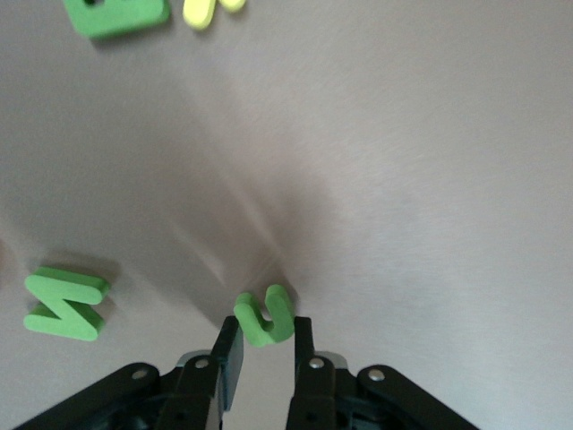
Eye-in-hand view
the green N-like letter at [65, 304] depth estimate: 14.9 centimeters
camera-to-green U-shaped letter at [265, 316] distance: 16.2 centimeters
measured distance the green N-like letter at [65, 304] to the green U-shaped letter at [265, 316]: 8.7 centimeters
point [212, 69] ↔ point [514, 238] distance: 15.0 centimeters
